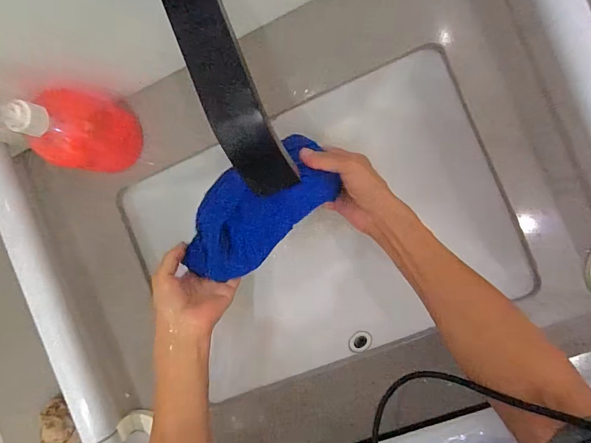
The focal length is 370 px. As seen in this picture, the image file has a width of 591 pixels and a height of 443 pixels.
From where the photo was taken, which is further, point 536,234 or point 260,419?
point 260,419

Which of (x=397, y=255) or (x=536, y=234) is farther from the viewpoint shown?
(x=536, y=234)

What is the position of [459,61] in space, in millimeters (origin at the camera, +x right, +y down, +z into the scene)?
(194, -188, 419)

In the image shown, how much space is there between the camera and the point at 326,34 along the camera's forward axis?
0.438 meters

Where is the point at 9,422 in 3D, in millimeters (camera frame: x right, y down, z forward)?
(-410, 291, 557)

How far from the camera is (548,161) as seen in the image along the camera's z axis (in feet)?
1.226

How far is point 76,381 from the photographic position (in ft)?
1.432

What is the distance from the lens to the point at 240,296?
1.892ft

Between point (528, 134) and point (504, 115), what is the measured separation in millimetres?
34

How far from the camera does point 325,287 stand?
546 mm

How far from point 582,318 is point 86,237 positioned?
0.595 metres

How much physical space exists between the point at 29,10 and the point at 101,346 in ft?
1.337

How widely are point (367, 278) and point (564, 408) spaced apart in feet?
0.961

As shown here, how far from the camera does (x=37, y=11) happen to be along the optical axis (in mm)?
447

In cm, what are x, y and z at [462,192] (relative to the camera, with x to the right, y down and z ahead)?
(22.0, -3.8, 46.5)

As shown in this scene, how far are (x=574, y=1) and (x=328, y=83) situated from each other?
250 millimetres

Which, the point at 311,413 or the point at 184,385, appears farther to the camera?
the point at 311,413

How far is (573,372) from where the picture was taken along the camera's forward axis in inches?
9.90

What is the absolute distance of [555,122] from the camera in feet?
1.180

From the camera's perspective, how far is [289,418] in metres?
0.451

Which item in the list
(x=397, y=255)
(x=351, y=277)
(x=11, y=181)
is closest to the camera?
(x=397, y=255)

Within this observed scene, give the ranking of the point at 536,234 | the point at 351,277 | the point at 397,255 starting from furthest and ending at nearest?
the point at 351,277, the point at 536,234, the point at 397,255

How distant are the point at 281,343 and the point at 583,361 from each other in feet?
1.167
